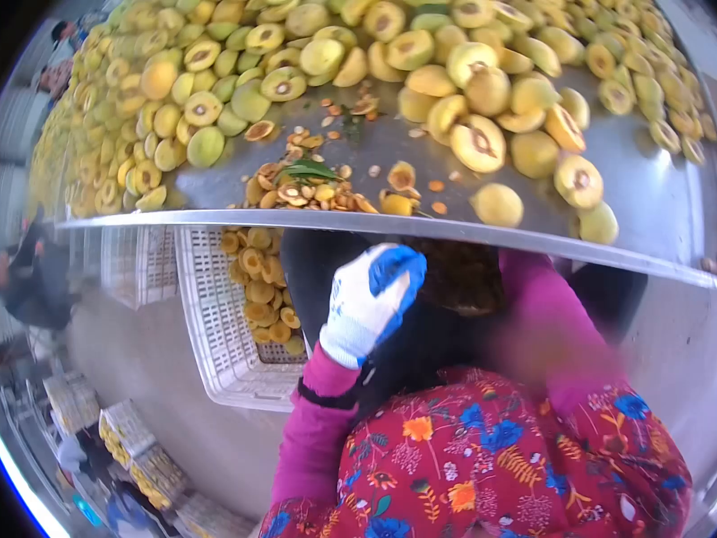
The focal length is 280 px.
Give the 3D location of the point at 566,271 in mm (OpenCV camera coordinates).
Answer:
(387, 2, 408)

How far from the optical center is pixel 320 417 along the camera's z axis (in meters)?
0.25

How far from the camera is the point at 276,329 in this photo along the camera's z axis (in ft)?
2.69

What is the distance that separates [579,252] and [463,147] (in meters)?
0.19

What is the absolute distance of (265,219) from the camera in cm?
33.9

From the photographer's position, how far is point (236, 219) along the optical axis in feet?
1.15

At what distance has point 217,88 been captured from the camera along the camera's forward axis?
0.36 m

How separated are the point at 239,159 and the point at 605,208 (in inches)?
22.12

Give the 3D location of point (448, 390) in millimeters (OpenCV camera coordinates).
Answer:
(97, 133, 269)

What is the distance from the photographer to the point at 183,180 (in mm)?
436

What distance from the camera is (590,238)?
26.5 cm

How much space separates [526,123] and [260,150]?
1.288 feet

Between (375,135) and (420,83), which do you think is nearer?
(420,83)

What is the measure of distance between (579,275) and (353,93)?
20.03 inches

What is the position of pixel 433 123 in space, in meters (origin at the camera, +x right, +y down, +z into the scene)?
(0.087, -0.176, 0.289)

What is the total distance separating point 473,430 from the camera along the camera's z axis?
0.665 feet

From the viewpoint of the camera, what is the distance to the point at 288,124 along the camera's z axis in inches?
15.20

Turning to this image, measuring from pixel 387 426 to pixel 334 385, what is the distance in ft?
0.23

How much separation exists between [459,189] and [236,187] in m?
0.34
